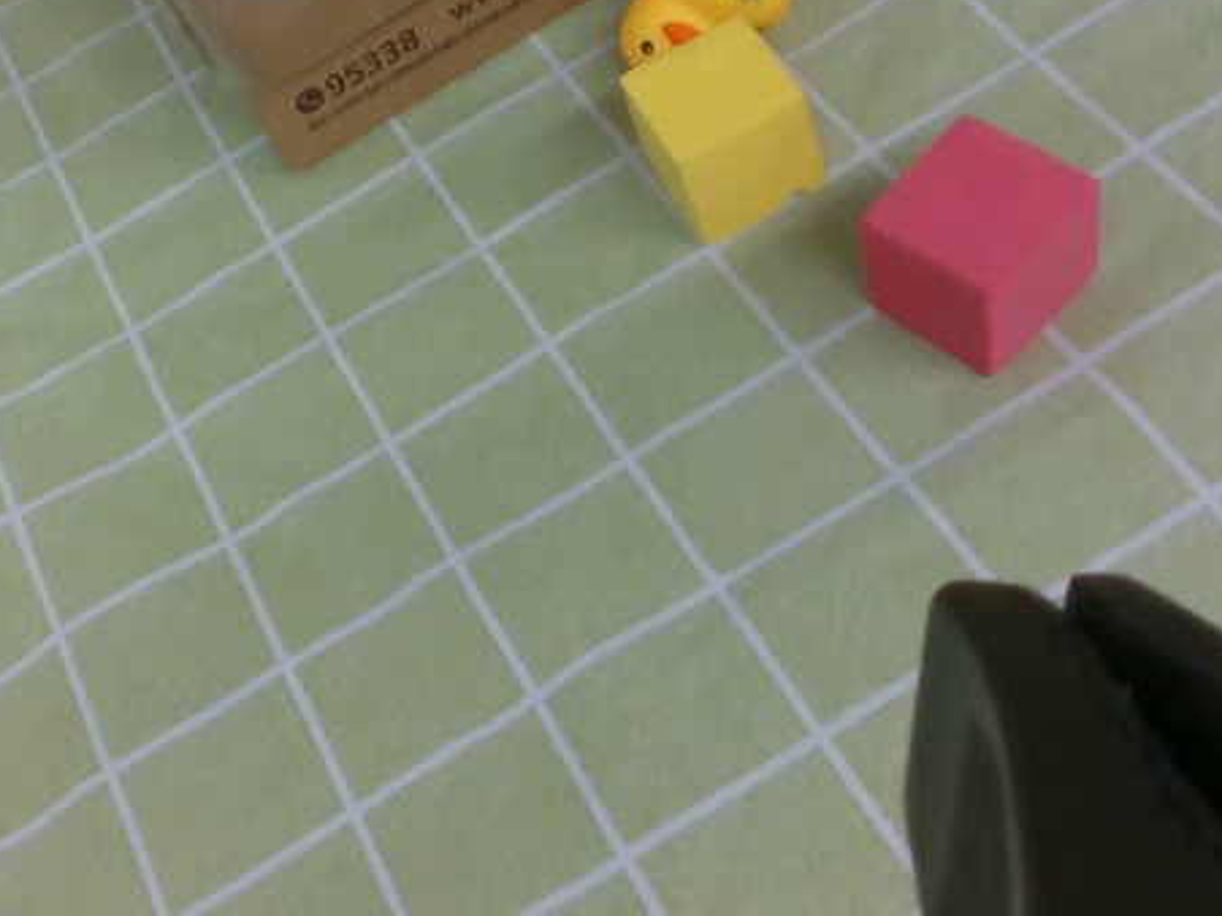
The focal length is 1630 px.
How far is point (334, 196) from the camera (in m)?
0.491
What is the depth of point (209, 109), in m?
0.528
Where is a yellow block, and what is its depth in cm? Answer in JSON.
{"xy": [722, 115], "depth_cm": 41.6}
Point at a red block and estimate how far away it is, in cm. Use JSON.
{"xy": [982, 239], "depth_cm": 37.3}
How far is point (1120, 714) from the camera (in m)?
0.090
